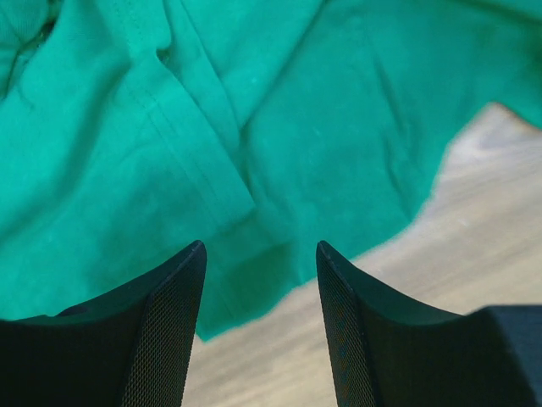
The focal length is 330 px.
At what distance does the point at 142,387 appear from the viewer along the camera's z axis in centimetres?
8.0

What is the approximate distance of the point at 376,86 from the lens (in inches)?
6.64

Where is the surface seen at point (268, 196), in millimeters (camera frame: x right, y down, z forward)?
(-3, -6, 176)

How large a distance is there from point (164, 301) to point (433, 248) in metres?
0.161

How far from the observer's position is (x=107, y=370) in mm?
63

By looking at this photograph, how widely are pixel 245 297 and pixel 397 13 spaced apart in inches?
6.55

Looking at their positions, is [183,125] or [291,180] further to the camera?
[291,180]

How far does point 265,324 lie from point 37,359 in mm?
157

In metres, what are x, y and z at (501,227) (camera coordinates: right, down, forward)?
(0.137, 0.012, 0.196)

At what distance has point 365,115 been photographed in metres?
0.171

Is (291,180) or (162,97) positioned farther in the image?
(291,180)

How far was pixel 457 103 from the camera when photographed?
0.573 feet

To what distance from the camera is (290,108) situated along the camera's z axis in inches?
6.57

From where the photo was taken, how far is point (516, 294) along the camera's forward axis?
208 mm

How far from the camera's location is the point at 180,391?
11.2 cm

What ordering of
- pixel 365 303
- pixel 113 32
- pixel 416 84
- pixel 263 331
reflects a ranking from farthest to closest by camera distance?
1. pixel 263 331
2. pixel 416 84
3. pixel 113 32
4. pixel 365 303

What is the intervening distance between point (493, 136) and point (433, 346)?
0.180 m

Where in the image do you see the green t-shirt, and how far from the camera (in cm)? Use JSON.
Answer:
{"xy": [296, 127], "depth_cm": 16.9}
